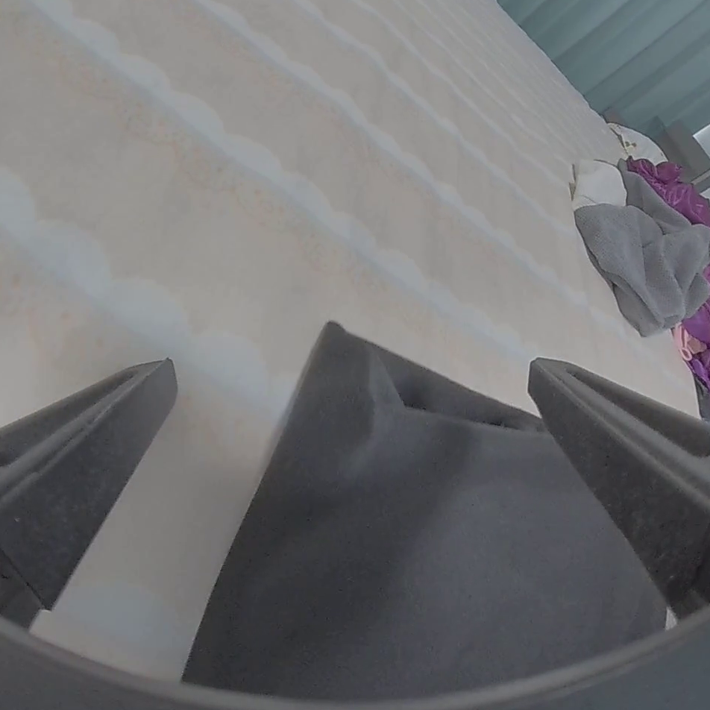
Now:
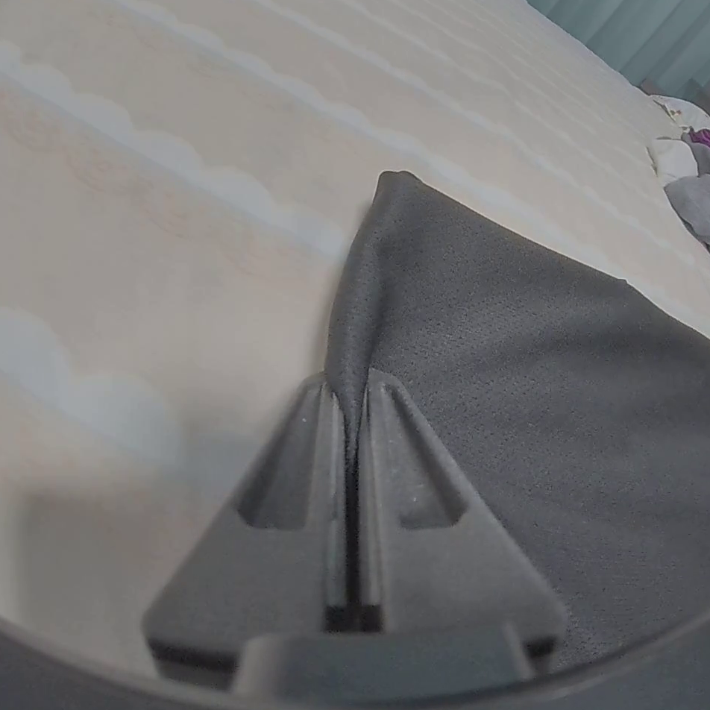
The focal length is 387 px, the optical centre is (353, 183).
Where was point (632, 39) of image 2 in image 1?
[603, 64]
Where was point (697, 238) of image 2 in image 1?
[604, 275]
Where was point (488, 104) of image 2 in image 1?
[338, 63]
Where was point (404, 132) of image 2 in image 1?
[158, 62]
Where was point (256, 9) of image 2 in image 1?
out of view
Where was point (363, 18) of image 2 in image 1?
out of view
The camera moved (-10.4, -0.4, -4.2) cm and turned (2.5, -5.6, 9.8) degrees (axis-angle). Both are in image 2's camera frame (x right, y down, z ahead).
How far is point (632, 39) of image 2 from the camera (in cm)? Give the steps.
In image 1: (603, 64)
Lens distortion: too large to triangulate
Depth ≈ 132.3 cm
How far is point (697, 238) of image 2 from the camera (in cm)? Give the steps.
In image 1: (604, 275)
Lens distortion: too large to triangulate
Depth ≈ 36.0 cm
